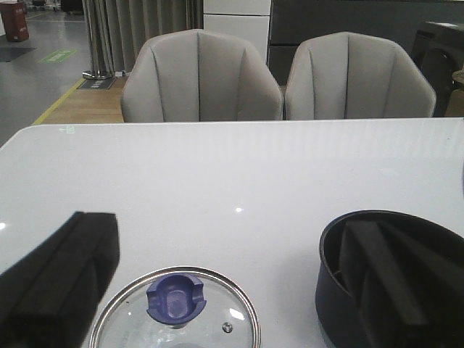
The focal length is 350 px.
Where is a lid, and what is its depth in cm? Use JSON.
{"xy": [183, 306], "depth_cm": 34.7}
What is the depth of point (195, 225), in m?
0.538
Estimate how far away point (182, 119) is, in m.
1.148
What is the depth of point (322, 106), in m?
1.190
